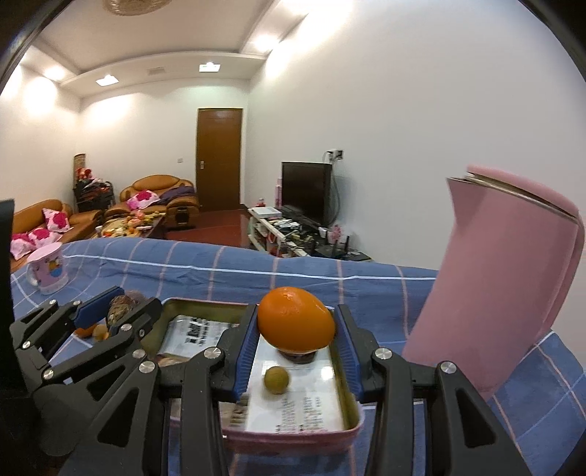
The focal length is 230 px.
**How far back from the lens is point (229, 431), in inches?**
4.1 inches

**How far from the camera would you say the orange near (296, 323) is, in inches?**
4.0 inches

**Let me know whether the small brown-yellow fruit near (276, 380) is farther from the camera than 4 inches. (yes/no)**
yes

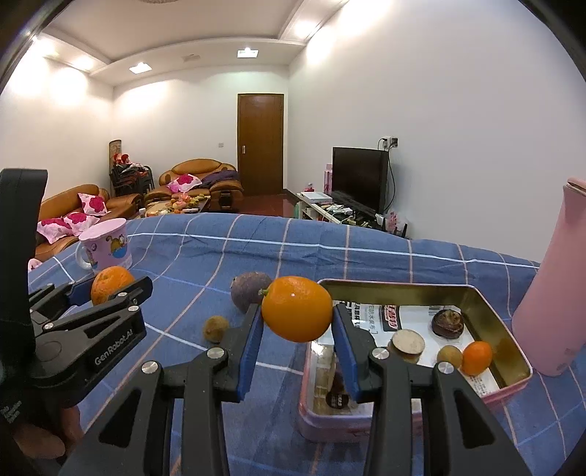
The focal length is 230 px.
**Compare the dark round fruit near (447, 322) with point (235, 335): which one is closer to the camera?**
point (235, 335)

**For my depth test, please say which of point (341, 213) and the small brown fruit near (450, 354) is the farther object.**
point (341, 213)

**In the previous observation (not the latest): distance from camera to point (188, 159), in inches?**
143.4 inches

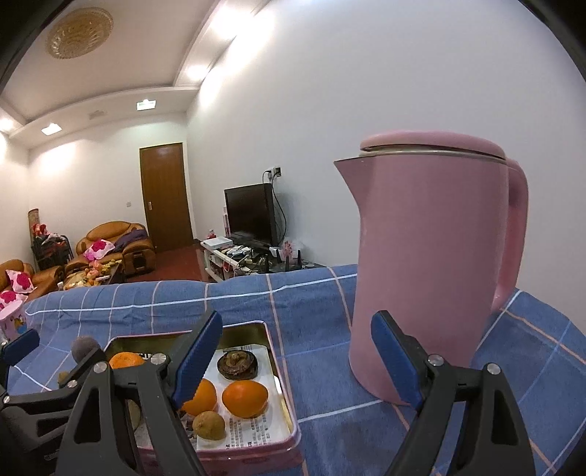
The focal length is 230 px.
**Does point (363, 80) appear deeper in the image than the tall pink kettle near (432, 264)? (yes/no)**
yes

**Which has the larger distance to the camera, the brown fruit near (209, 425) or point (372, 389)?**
point (372, 389)

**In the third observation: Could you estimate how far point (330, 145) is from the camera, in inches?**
45.1 inches

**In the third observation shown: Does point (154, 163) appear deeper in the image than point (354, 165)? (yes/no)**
yes

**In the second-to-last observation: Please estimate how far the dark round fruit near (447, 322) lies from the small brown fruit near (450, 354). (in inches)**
1.9 inches

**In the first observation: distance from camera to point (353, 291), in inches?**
11.2 inches

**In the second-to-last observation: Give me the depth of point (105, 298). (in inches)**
4.8 inches

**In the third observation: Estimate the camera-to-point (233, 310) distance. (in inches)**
10.8 inches

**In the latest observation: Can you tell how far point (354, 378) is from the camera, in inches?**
7.7 inches

